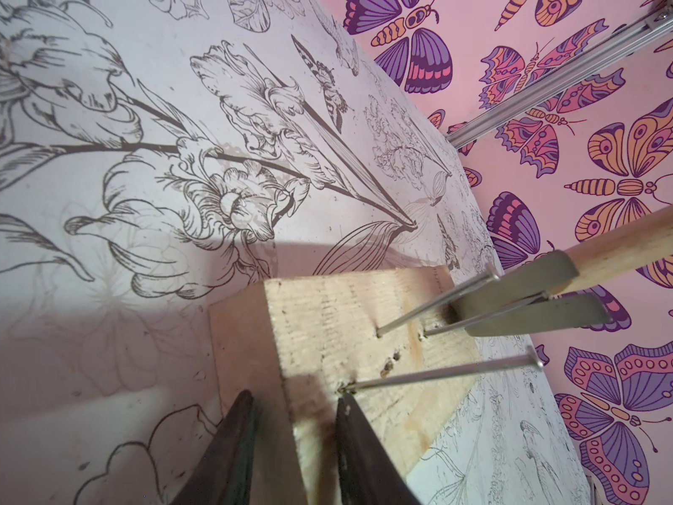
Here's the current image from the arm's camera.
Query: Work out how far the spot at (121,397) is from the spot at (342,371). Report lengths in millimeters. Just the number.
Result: 76
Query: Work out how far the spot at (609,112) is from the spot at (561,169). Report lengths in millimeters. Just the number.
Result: 119
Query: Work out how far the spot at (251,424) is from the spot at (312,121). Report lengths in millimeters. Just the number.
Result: 218
